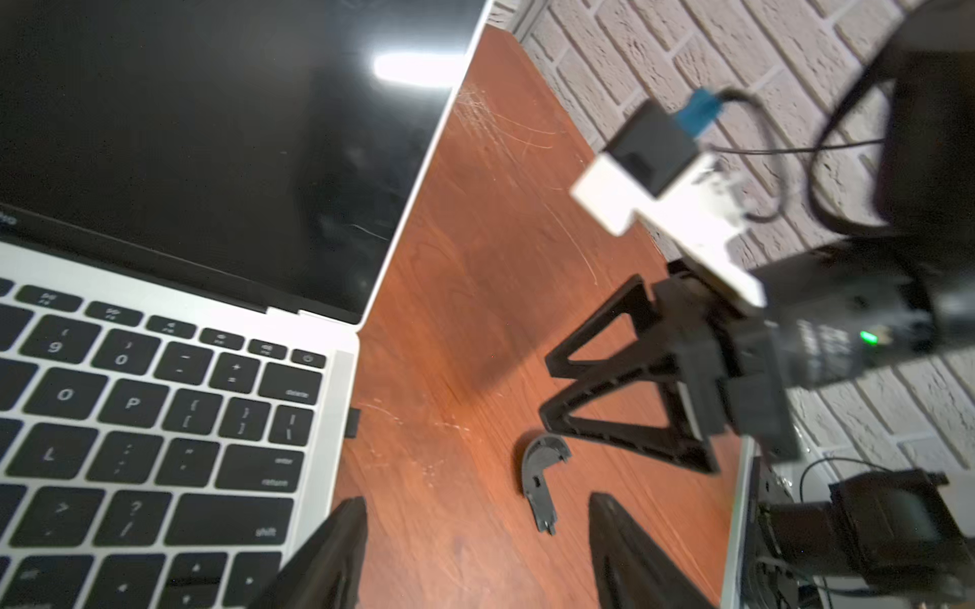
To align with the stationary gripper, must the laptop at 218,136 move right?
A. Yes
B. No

A. Yes

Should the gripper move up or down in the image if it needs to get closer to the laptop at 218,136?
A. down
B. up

B. up

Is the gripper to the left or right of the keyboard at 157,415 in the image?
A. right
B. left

A. right

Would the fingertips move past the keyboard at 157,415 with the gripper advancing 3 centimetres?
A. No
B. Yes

A. No

